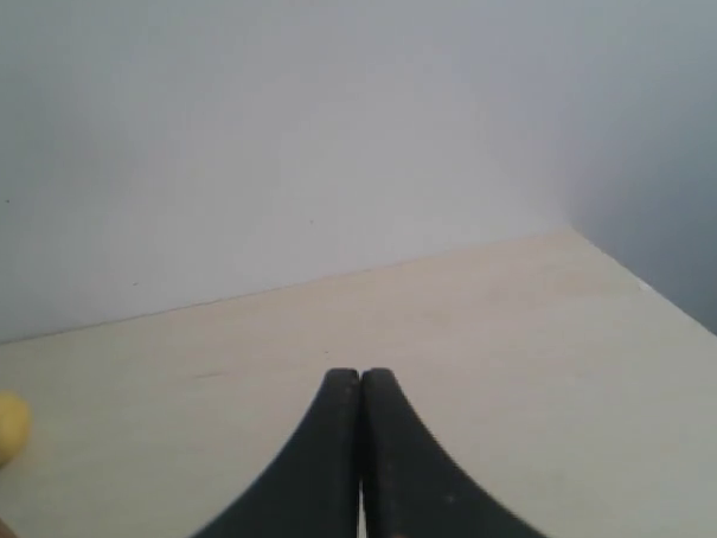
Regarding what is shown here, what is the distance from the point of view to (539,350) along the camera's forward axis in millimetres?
561

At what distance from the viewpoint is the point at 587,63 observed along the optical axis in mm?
636

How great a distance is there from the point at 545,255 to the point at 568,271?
0.044 meters

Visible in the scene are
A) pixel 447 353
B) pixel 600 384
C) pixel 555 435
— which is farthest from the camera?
pixel 447 353

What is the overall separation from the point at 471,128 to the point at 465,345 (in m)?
0.243

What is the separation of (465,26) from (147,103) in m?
0.329

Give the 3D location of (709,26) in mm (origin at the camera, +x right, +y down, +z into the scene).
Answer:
(387, -268, 645)

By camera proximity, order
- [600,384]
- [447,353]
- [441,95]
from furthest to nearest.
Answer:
1. [441,95]
2. [447,353]
3. [600,384]

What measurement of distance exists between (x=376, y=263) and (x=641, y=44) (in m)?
0.381

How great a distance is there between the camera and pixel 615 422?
47.6 centimetres

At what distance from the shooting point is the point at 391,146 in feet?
2.099

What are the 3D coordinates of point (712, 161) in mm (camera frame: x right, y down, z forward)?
(446, -136, 742)

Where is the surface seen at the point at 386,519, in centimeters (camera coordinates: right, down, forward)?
(0.3, 2.9, 6.9)

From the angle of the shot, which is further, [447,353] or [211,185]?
[211,185]

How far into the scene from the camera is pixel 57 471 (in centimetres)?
48.3

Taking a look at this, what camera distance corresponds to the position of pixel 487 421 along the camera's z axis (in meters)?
0.487

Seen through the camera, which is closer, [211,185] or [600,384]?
[600,384]

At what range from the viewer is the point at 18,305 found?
64.9 centimetres

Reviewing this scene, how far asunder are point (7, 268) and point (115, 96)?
8.83 inches

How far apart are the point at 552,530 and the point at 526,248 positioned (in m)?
0.400

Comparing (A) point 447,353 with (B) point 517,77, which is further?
(B) point 517,77

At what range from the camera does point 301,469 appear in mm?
80

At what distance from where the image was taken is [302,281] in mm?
706
